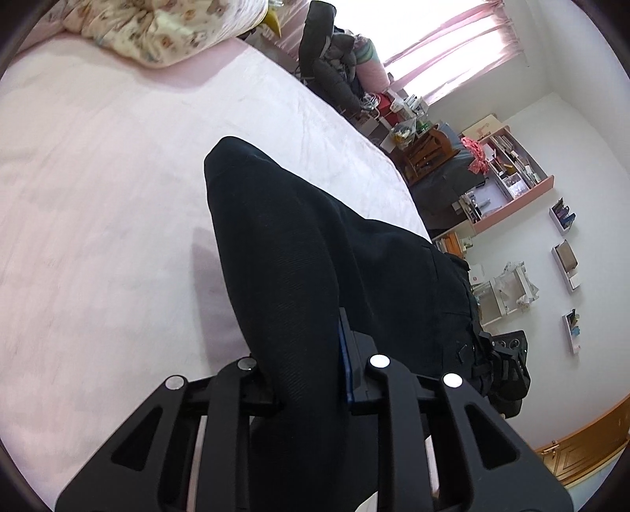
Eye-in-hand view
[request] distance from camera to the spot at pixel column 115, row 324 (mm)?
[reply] 137 mm from the camera.
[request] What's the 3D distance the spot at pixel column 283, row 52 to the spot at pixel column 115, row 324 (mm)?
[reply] Looks like 2068 mm.
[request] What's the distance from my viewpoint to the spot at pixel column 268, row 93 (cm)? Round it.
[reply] It's about 55 cm away.
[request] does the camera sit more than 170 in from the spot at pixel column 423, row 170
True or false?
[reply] false
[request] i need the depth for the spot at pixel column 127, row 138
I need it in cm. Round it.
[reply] It's about 20 cm away.
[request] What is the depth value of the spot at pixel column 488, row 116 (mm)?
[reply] Depth: 2123 mm.
